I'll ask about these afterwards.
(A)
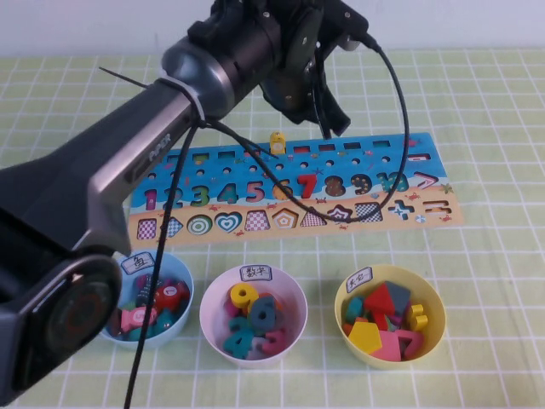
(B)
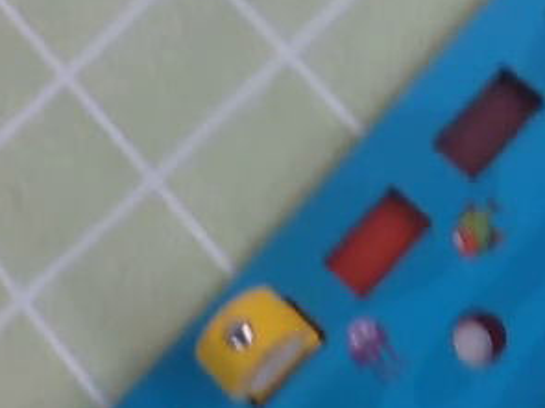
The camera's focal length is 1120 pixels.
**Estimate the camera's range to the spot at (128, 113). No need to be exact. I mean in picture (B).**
30 cm

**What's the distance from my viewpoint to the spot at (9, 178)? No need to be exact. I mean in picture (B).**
30 cm

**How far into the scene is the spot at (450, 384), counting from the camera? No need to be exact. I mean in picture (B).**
26 cm

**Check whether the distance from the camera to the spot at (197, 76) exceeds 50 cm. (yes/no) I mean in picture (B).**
No

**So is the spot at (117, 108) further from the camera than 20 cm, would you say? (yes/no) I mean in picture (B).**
Yes

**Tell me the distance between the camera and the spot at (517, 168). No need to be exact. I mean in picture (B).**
27 cm

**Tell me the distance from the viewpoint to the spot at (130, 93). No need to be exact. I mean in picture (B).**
30 cm

